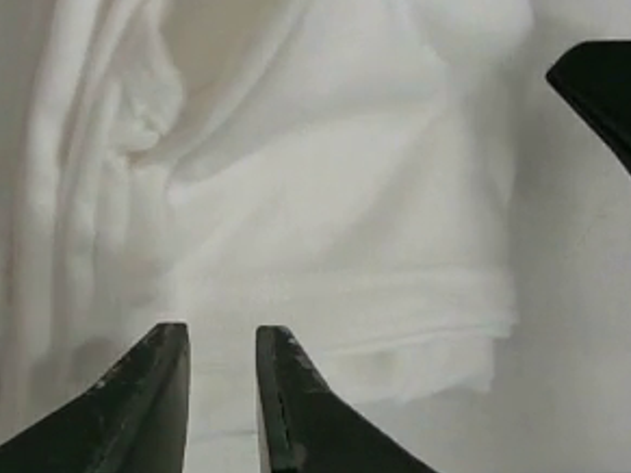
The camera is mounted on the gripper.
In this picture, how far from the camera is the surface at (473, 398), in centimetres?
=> 28.3 cm
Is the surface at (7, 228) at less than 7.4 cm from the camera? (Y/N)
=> N
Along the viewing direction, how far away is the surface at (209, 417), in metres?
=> 0.189 m
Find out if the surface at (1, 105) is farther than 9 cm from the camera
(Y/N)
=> Y
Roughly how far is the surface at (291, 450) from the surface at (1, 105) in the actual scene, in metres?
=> 0.094 m
